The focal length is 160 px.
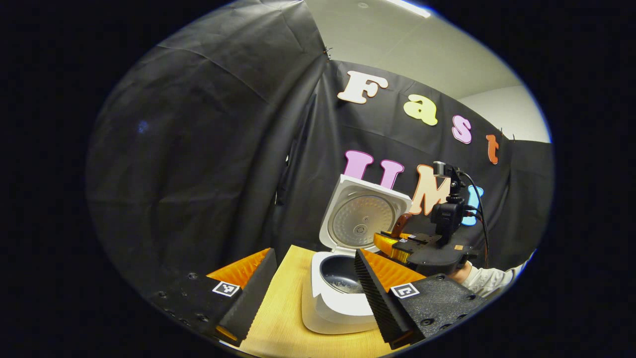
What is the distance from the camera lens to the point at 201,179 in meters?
0.315

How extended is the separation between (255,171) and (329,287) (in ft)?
1.651

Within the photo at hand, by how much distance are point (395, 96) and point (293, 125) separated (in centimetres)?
66.1

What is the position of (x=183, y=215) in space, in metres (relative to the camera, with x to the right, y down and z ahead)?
(-0.322, 0.091, 0.272)

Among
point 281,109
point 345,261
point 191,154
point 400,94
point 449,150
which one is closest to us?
point 191,154

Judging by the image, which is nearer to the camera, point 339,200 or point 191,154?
point 191,154

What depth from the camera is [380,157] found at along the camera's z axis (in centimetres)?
77.7

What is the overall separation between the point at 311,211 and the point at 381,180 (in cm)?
40.3

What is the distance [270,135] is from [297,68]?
0.376 m

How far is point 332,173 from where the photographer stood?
0.807 metres

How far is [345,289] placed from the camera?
363mm

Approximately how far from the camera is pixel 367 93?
791 millimetres

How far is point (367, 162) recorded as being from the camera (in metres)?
0.797

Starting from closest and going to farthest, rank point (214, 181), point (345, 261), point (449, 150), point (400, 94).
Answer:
1. point (214, 181)
2. point (345, 261)
3. point (449, 150)
4. point (400, 94)

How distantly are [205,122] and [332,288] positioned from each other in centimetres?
49.1

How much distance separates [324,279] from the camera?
28.3 centimetres

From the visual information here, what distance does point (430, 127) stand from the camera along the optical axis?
27.79 inches

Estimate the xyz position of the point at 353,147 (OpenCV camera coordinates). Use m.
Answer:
(0.190, -0.211, 0.815)

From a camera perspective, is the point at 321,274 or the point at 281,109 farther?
the point at 281,109

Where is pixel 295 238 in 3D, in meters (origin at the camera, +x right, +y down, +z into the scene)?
(-0.113, 0.335, 0.781)

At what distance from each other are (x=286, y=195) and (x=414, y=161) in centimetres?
69.7

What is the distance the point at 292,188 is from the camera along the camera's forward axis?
0.755m
